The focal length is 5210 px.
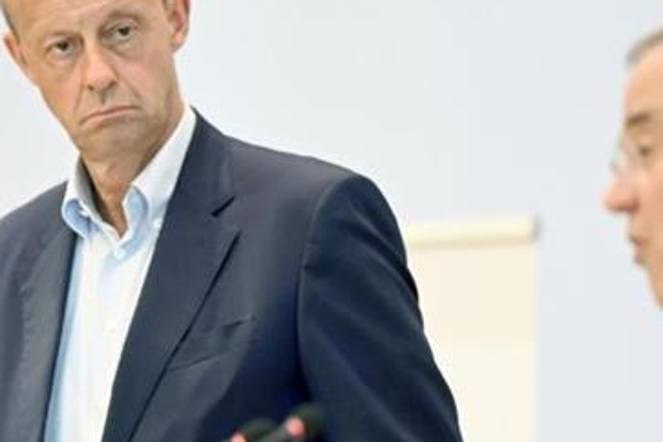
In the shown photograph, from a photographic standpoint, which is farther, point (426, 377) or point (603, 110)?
point (603, 110)

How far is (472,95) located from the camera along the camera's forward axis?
36.4 feet

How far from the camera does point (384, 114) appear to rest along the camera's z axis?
11184 millimetres

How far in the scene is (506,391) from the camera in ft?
33.6

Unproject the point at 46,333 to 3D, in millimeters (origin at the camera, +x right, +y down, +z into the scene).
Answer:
(-345, 136, 6316)

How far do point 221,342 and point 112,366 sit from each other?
237 millimetres

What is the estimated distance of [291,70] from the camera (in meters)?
11.1

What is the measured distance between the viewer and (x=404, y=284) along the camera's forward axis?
20.1 ft

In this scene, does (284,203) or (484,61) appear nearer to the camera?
(284,203)

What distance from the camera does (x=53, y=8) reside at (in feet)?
20.6

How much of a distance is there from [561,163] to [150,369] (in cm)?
491

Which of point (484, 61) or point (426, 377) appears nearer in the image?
point (426, 377)

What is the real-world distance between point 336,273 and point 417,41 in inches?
205

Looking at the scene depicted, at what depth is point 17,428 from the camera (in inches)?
246

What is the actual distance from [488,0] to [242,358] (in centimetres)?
512

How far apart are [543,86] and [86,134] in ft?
15.5

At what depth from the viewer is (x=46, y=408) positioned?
6.22 metres

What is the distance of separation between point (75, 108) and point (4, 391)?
37cm

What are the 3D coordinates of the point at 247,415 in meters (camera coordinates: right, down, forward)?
(-0.10, 0.22, 5.96)

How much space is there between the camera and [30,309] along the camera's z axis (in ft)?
21.0

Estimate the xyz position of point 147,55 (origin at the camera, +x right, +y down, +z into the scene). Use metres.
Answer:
(-0.22, -0.20, 6.28)
